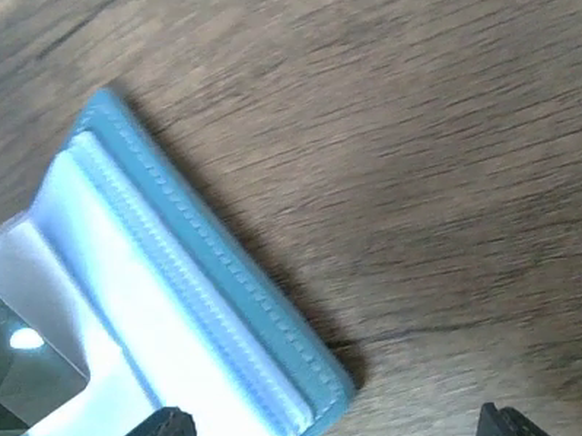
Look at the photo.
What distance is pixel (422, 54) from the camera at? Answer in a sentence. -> The distance between the lens and pixel (422, 54) is 11 centimetres.
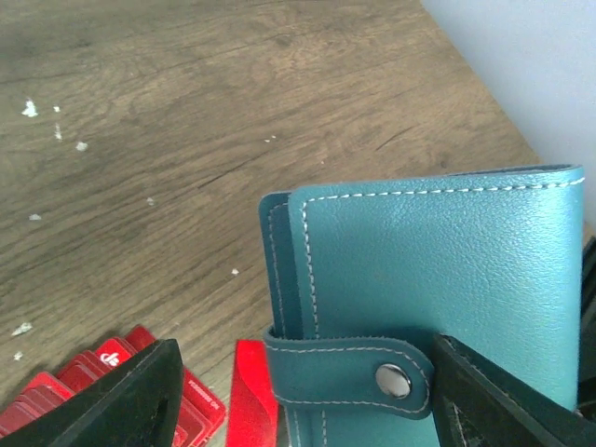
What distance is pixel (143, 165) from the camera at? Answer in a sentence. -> The distance between the lens and pixel (143, 165) is 29 centimetres.
